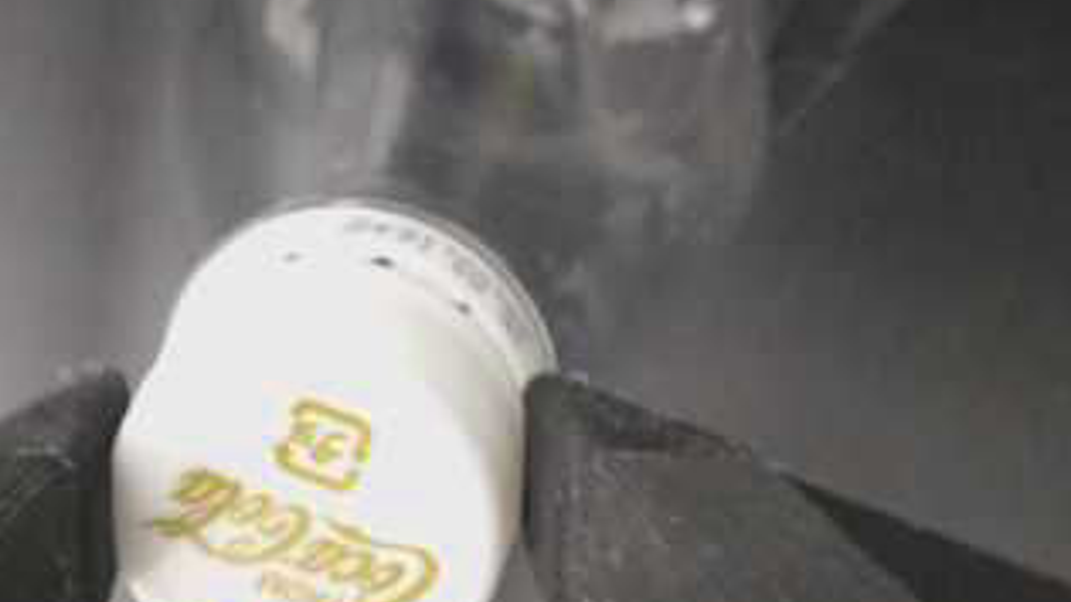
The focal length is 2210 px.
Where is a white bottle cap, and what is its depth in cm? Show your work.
Position in the image: (324, 494)
Edge pixels: (128, 415), (519, 488)
Span in pixels = √((519 − 128)² + (488 − 415)²) = 398 px
True span ≈ 2.7 cm
Depth = focal length × true span ÷ span in pixels = 2210 × 2.7 ÷ 398 = 15.0 cm
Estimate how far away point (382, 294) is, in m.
0.152
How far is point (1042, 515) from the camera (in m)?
0.360
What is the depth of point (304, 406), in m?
0.149
